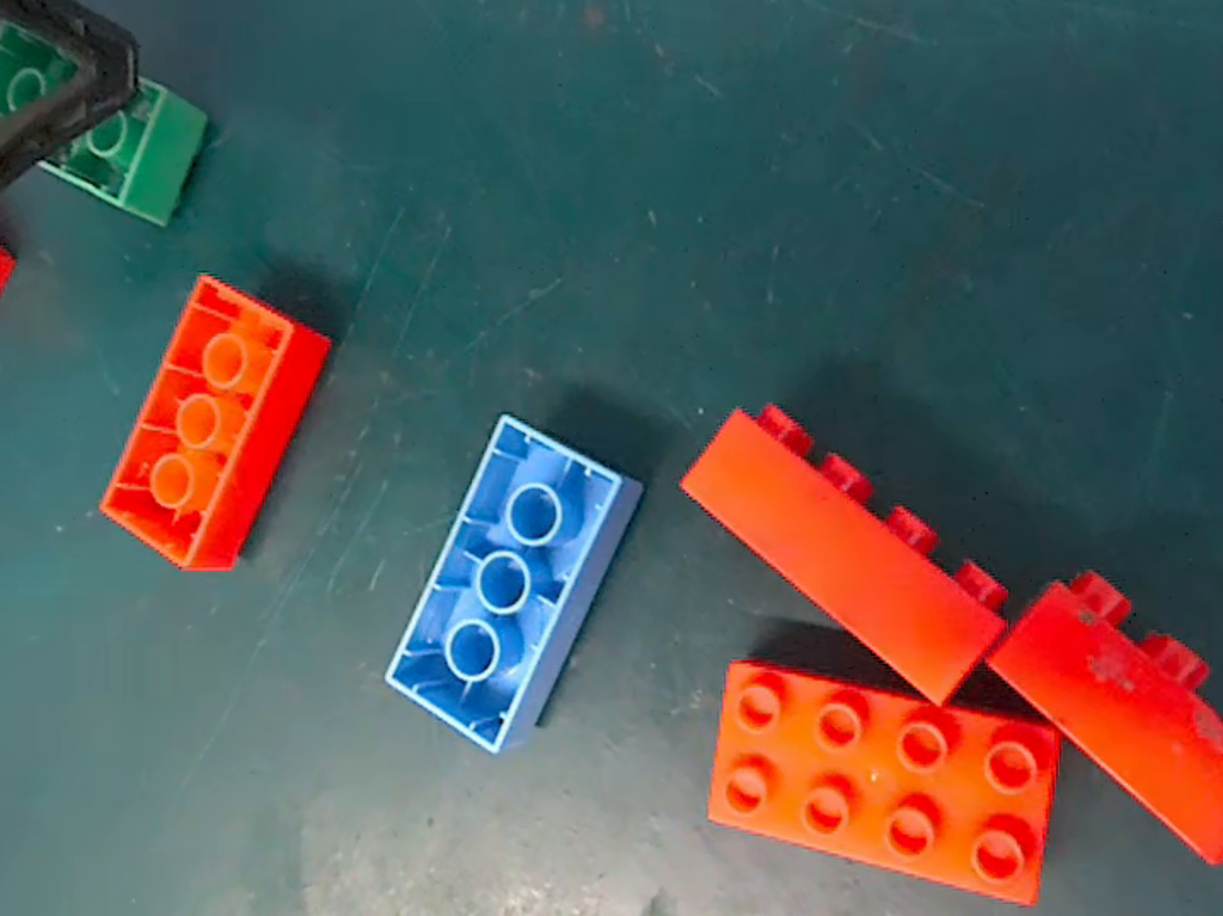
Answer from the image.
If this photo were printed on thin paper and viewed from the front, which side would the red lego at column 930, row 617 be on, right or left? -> right
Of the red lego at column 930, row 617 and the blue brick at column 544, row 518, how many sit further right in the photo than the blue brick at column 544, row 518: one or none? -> one
